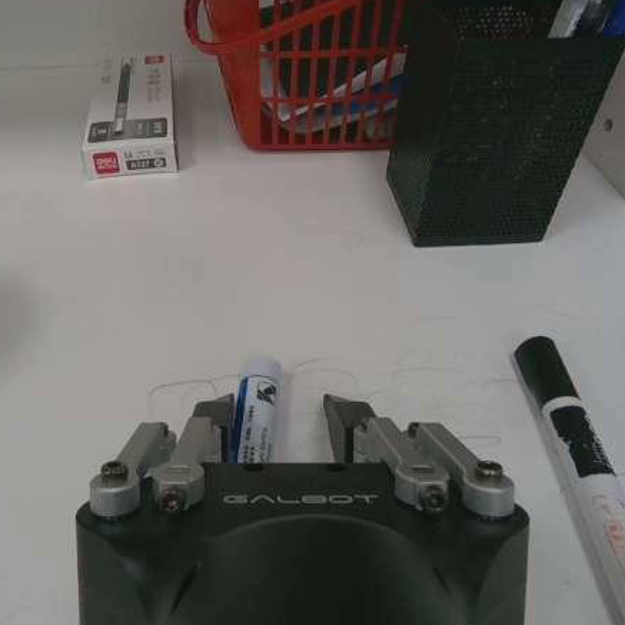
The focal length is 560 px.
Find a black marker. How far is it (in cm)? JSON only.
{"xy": [589, 475], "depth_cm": 19.3}
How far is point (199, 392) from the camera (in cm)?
23.6
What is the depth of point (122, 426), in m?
0.225
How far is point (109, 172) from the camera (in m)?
0.354
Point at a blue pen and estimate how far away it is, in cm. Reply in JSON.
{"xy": [256, 406], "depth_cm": 20.9}
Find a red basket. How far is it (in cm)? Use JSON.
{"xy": [303, 52], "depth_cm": 31.5}
